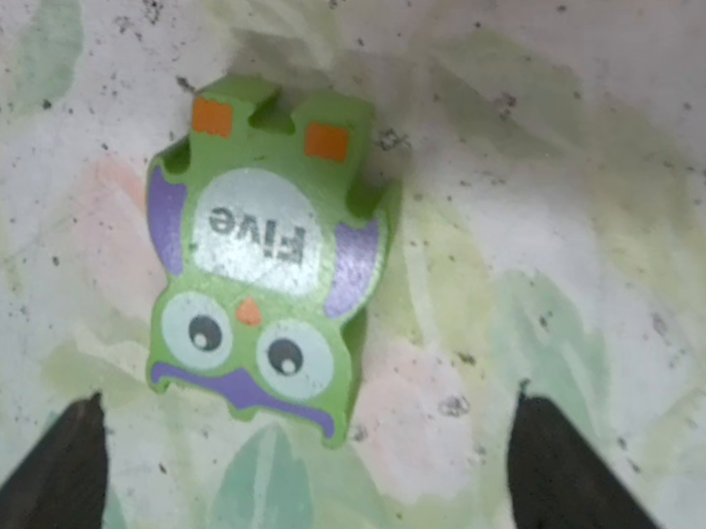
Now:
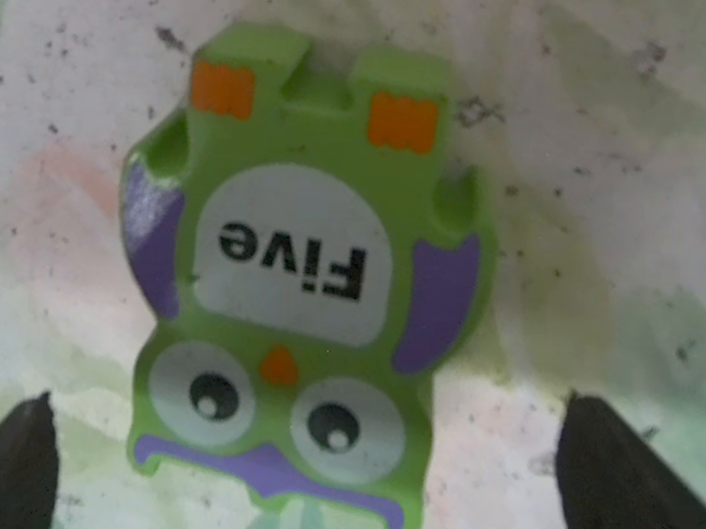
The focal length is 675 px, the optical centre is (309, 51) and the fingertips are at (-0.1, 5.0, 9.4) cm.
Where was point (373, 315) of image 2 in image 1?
[310, 275]
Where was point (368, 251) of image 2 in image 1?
[306, 229]
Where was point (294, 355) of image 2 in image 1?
[259, 303]
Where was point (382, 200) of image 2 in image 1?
[314, 193]
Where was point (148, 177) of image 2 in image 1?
[164, 176]
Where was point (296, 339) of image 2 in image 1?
[260, 291]
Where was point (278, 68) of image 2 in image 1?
[248, 104]
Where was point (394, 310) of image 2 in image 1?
[323, 271]
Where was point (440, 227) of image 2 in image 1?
[351, 213]
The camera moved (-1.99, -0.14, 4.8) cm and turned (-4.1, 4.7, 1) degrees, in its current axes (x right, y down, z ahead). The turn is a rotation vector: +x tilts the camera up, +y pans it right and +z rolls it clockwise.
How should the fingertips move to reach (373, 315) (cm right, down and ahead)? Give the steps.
Same point in image 1: (310, 275)
Lens distortion: small
With the camera's turn undone = (310, 275) rotated by (4.1, -4.7, -1) degrees = (258, 224)
Disparity in x = 258 - 373 = -115 px
Pixels from centre = 258 - 309 = -51 px
Depth = (focal length * move right - pixels from centre * move ahead) / disparity = (675 * (-1.99) - (-51) * 4.8) / (-115) = (-1343.25 - (-244.8)) / (-115) = -1098.45 / (-115) = 9.6 cm
Right of the camera ~ 0.9 cm
Down from the camera ~ 3.5 cm
From the fingertips = (right, down, depth) - fingertips = (0.9, 3.5, 9.6) - (-0.1, 5.0, 9.4) = (1.0, -1.5, 0.2) cm
Between the fingers? maybe
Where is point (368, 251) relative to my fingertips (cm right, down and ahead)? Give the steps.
Same point in image 1: (306, 229)
Lens distortion: small
With the camera's turn undone = (306, 229) rotated by (4.1, -4.7, -1) degrees = (254, 179)
Disparity in x = 254 - 368 = -114 px
Pixels from centre = 254 - 309 = -55 px
Depth = (focal length * move right - pixels from centre * move ahead) / disparity = (675 * (-1.99) - (-55) * 4.8) / (-114) = (-1343.25 - (-264)) / (-114) = -1079.25 / (-114) = 9.5 cm
Right of the camera ~ 0.8 cm
Down from the camera ~ 2.6 cm
From the fingertips = (right, down, depth) - fingertips = (0.8, 2.6, 9.5) - (-0.1, 5.0, 9.4) = (0.9, -2.4, 0.1) cm
Between the fingers? no
